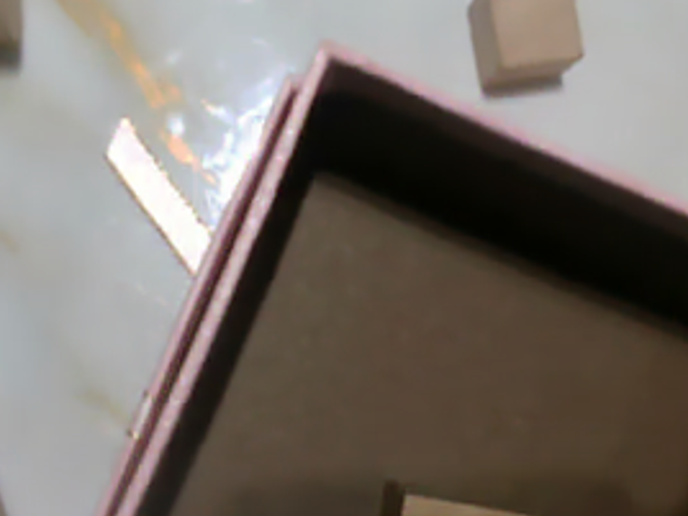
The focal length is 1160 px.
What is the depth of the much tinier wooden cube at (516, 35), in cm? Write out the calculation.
Actual span: about 2.4 cm
Opposite edges: (474, 43), (578, 25)
Apparent span = sqrt((578 - 474)^2 + (43 - 25)^2) = 106 px
Distance = focal length * actual span / apparent span = 1160 * 2.4 / 106 = 26.3 cm
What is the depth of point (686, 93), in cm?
28.2
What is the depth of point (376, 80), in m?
0.20
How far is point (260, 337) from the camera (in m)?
0.27
